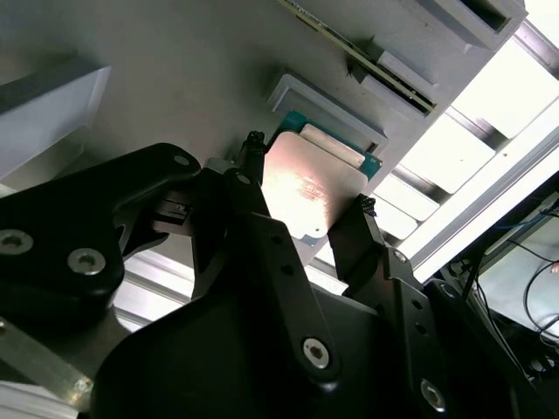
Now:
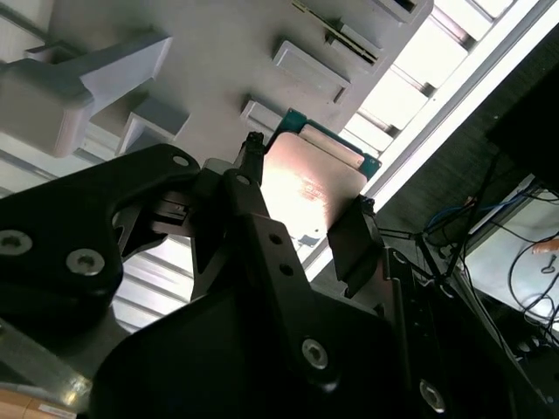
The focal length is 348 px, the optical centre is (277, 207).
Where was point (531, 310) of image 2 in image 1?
[547, 330]
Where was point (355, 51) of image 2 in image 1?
[400, 92]
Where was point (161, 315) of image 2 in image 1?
hidden
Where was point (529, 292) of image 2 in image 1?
[546, 312]
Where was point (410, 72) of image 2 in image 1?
[473, 117]
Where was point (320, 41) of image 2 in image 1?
[341, 73]
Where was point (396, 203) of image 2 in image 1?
hidden
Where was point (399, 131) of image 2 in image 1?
[448, 195]
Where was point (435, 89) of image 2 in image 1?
[507, 140]
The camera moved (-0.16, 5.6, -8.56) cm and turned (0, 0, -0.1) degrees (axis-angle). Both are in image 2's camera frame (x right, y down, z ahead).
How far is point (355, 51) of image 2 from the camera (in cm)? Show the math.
Same point in image 1: (400, 92)
Lens distortion: small
With the camera's turn undone = (400, 92) rotated by (0, 0, 0.1) degrees = (400, 92)
Parallax in x = 400 - 355 = 45 px
Pixels from centre = 400 - 277 = 123 px
Depth = (focal length · move right - pixels from centre · move ahead) / parallax = (348 · (-0.16) - 123 · (-8.56)) / 45 = (-55.68 - (-1052.88)) / 45 = 997.2 / 45 = 22.2 cm
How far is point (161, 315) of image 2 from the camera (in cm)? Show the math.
Same point in image 1: hidden, so can't triangulate
Depth by eye ≈ 41.4 cm
